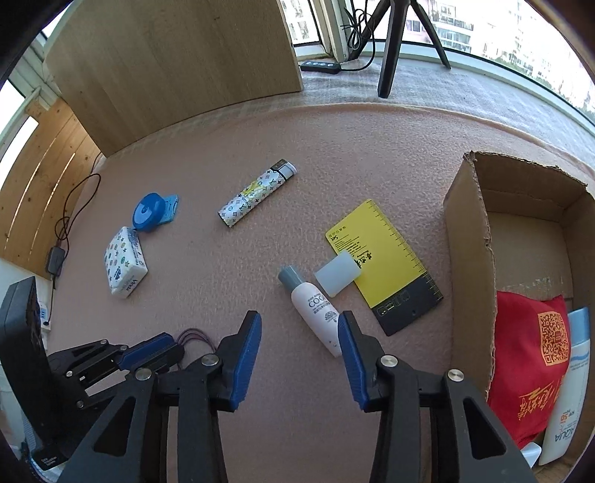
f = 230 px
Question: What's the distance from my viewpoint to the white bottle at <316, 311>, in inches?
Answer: I'd say 5.6 in.

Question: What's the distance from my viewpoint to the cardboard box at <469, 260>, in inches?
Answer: I'd say 4.3 in.

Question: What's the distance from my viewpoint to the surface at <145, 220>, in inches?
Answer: I'd say 8.7 in.

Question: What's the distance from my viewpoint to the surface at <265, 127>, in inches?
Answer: I'd say 9.6 in.

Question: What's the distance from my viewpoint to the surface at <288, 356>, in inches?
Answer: I'd say 6.1 in.

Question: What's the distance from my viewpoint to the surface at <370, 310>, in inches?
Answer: I'd say 6.0 in.

